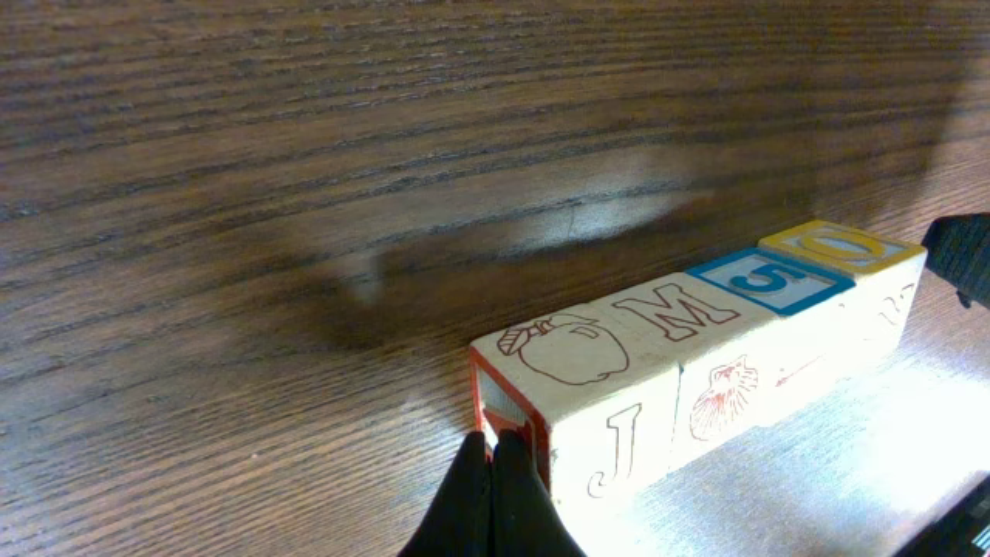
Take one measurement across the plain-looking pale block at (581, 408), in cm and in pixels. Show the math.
True span ~ 3.9 cm
Endpoints: (550, 314), (611, 497)
Apparent span = sqrt((611 - 550)**2 + (497 - 314)**2) = 193 px
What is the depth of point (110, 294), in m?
0.072
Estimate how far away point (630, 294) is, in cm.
11.9
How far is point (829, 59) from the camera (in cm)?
13.3
